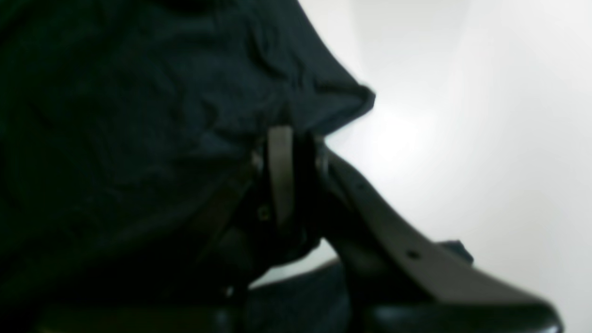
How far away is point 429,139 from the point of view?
0.20 metres

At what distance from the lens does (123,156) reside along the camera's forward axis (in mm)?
149

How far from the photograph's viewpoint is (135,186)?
14.7 cm

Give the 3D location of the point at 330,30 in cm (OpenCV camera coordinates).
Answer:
(2.6, -10.3, 19.6)

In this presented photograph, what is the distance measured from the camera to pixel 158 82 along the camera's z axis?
15.9 centimetres

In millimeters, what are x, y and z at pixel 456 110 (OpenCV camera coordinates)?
(129, -45, 206)

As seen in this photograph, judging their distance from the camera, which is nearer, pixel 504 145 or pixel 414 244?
pixel 414 244

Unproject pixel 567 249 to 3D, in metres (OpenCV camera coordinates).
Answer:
(0.222, 0.068, 0.205)

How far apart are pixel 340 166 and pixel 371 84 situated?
128 millimetres

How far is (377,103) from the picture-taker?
0.634 feet

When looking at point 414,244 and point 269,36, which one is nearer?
point 414,244

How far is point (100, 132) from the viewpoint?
0.15m

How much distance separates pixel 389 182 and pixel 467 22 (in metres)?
0.17

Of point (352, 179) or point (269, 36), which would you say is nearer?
point (352, 179)

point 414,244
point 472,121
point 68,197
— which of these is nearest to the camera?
point 414,244

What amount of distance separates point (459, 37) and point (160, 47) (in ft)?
0.77

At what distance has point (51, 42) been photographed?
14.8cm

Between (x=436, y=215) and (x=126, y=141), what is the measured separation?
211 mm

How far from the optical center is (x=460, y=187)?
19.5cm

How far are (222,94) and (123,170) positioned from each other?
7.3 cm

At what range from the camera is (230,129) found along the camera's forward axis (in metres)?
0.16

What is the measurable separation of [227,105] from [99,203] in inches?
3.58

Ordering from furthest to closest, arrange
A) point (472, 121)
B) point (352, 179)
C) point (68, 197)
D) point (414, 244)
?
point (472, 121), point (68, 197), point (352, 179), point (414, 244)
